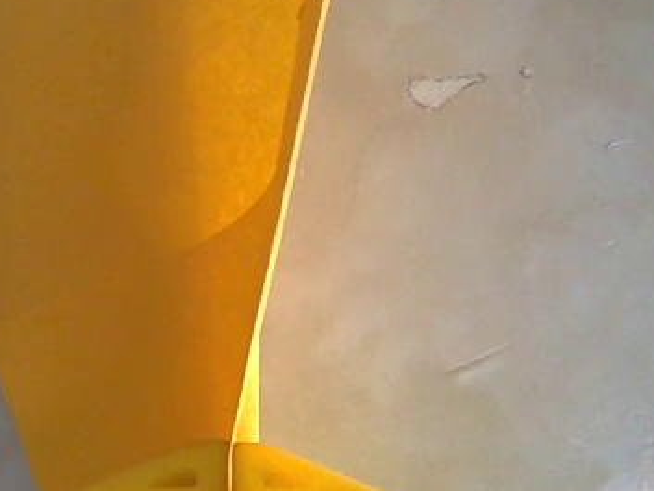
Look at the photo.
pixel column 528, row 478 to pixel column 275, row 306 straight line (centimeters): 4.3
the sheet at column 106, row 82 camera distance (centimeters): 10.9
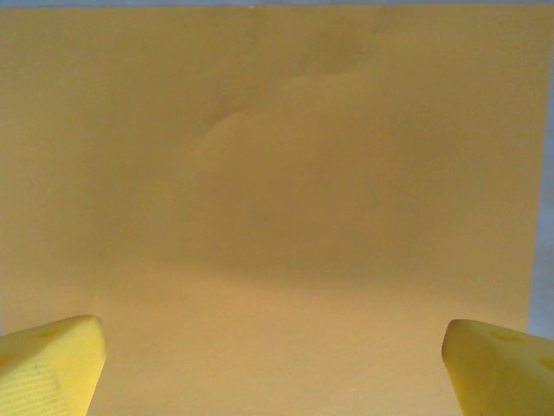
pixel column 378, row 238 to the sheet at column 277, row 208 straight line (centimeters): 3.8
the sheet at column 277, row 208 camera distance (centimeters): 12.0
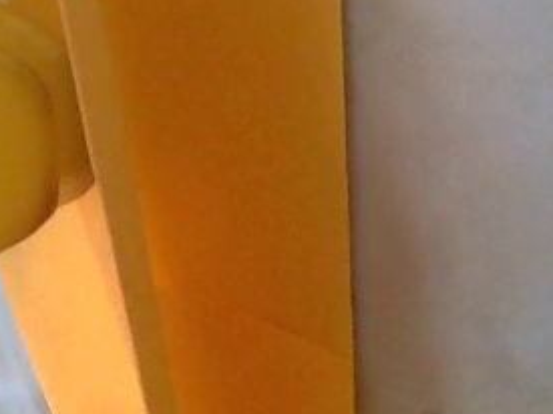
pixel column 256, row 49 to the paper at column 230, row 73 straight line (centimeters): 0.4
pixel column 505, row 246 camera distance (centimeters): 6.5
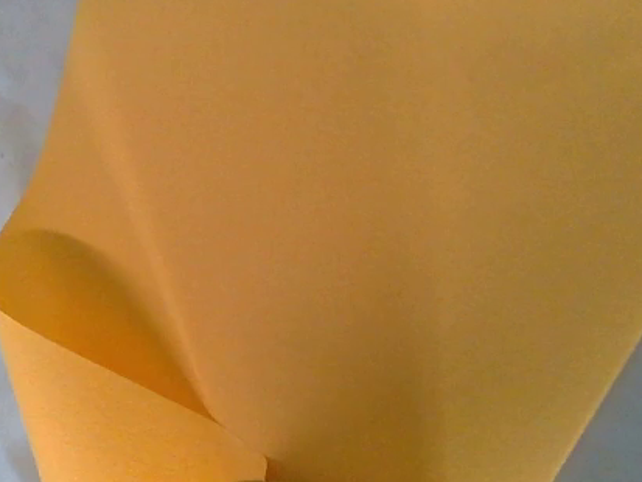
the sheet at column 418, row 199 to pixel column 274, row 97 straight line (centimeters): 2.5
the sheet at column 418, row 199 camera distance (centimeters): 7.8
